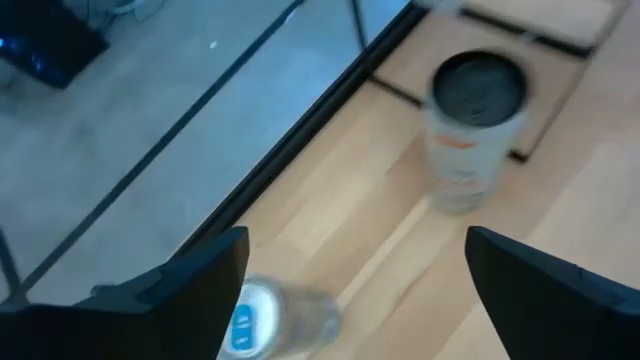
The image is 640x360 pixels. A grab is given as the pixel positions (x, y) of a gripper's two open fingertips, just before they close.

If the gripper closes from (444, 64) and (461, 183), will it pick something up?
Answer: Yes

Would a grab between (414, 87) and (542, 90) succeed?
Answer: Yes

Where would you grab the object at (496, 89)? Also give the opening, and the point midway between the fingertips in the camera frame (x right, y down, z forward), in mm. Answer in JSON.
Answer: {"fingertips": [[410, 109], [540, 124]], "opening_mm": 76, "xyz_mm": [93, -42, 202]}

